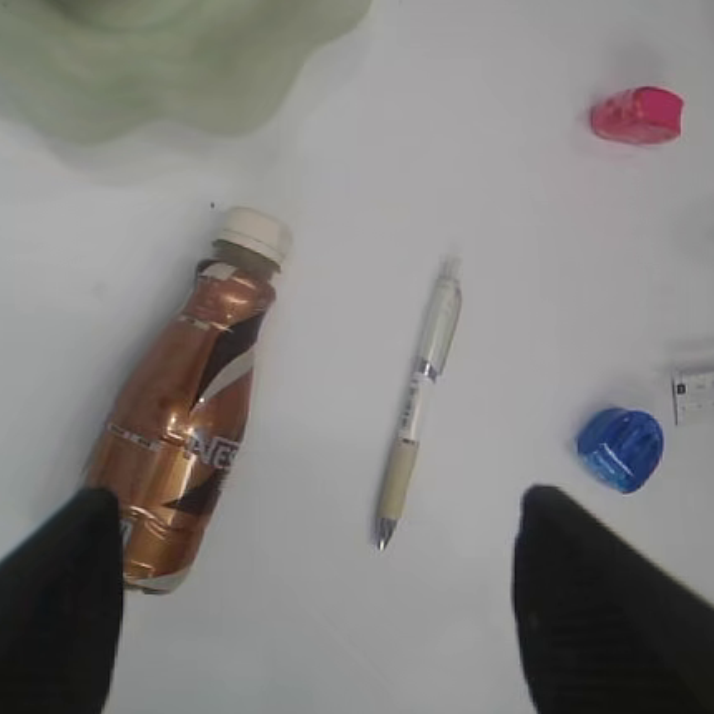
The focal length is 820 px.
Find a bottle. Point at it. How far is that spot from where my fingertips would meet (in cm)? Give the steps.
Where the fingertips would meet: at (320, 547), depth ~ 12.0 cm
Bottle: at (165, 450), depth ~ 32.6 cm
Ahead = object depth - fingertip depth = 32.6 - 12.0 = 20.6 cm
Right of the fingertips ~ -5.8 cm
Down from the fingertips ~ 1.6 cm
Distance = sqrt(ahead**2 + right**2 + down**2) = sqrt(20.6**2 + (-5.8)**2 + 1.6**2) = 21.5 cm
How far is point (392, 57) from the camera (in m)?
0.408
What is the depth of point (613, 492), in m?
0.437
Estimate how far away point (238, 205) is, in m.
0.390
